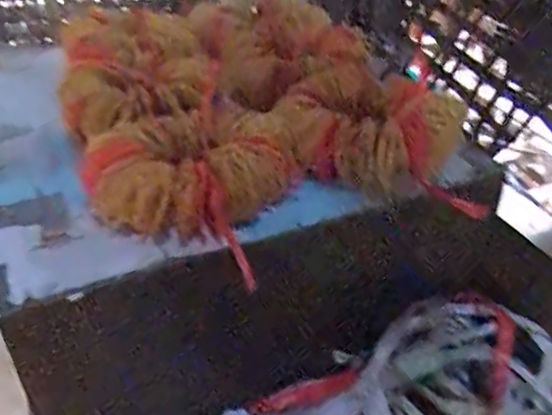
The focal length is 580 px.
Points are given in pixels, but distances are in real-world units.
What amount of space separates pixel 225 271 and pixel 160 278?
0.064m

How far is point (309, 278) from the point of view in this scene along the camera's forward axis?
60.7 cm

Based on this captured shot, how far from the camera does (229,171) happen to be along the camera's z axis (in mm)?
522

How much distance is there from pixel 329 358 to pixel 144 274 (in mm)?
254

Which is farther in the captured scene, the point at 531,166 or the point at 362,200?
the point at 531,166

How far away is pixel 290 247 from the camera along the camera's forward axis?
0.575 meters

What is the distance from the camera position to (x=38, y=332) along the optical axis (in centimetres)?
49.3

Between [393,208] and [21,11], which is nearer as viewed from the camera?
[393,208]

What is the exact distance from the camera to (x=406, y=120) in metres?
0.585

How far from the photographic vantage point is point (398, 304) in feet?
2.159

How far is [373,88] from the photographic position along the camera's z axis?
0.649m

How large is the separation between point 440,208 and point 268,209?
19.5 cm

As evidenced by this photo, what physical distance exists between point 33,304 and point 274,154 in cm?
24.5

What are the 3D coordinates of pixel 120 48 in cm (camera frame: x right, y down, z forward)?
(-20.6, -21.2, 77.5)

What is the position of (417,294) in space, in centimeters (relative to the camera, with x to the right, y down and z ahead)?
(16.1, 9.9, 66.0)

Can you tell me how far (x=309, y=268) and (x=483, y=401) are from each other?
0.231m

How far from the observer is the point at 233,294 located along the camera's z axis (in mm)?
578

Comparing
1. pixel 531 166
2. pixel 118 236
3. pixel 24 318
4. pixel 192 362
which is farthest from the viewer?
pixel 531 166

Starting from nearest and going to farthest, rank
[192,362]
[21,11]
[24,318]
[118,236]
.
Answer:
[24,318] < [118,236] < [192,362] < [21,11]

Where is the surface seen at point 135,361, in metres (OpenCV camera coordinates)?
(-0.136, 0.149, 0.566)

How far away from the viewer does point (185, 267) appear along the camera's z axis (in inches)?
20.89

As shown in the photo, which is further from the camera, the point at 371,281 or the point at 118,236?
the point at 371,281

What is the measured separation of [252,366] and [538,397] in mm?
305
